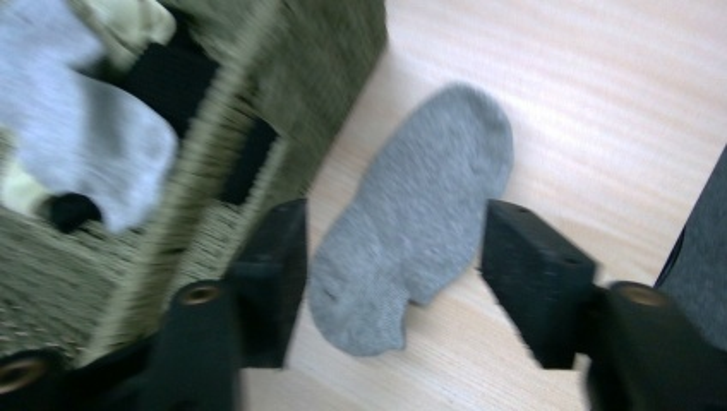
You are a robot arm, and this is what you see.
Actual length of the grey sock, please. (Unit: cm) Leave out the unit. 15.8
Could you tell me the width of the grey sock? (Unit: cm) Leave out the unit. 7.3
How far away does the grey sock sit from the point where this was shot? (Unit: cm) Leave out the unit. 20.1
